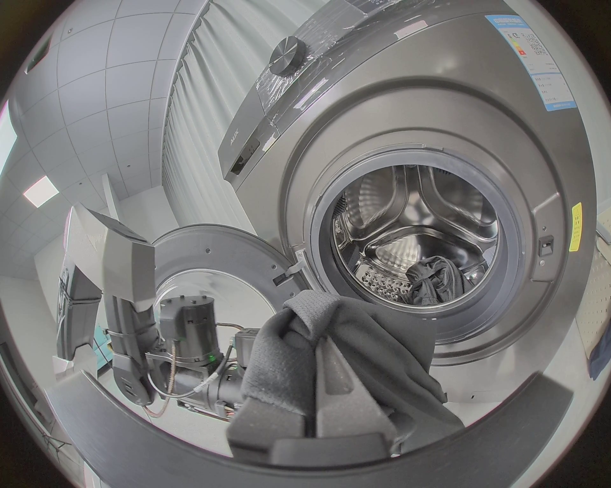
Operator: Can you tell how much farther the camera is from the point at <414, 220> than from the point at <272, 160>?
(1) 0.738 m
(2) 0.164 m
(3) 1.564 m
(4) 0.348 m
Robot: 2
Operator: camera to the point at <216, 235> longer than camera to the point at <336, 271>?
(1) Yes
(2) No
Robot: 2
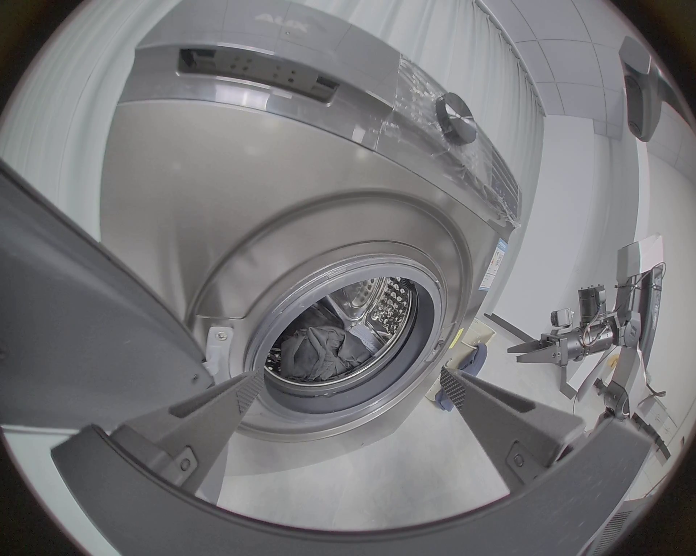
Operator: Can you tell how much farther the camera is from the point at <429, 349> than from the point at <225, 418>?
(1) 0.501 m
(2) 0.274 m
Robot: 2
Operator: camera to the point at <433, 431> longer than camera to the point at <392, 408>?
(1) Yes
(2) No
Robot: 1
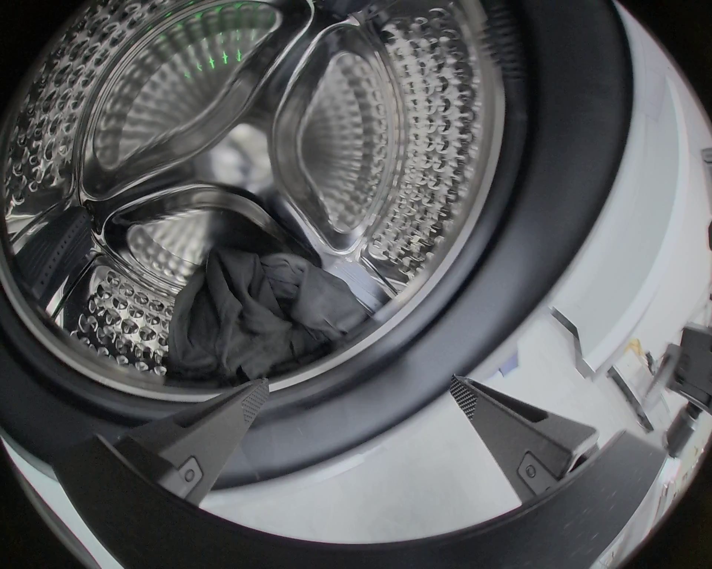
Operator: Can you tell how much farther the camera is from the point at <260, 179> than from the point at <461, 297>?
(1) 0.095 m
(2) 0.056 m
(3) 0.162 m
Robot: 1
